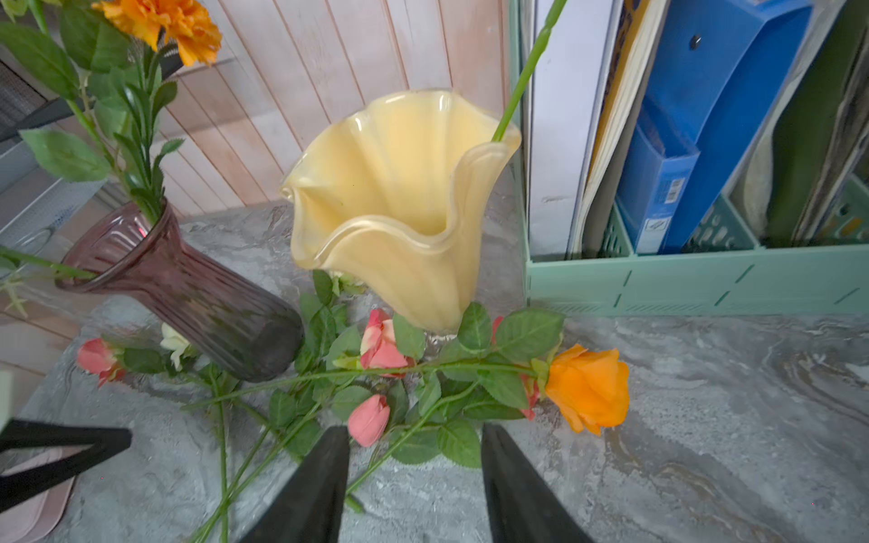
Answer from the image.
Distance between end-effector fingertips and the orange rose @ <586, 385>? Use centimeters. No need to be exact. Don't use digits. twenty centimetres
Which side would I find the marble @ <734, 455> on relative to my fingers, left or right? right
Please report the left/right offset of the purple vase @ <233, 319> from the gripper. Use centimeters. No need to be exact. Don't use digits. twenty centimetres left
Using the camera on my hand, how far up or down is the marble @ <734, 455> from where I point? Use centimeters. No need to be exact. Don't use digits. fourteen centimetres down
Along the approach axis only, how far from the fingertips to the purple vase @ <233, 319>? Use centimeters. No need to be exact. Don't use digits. twenty centimetres
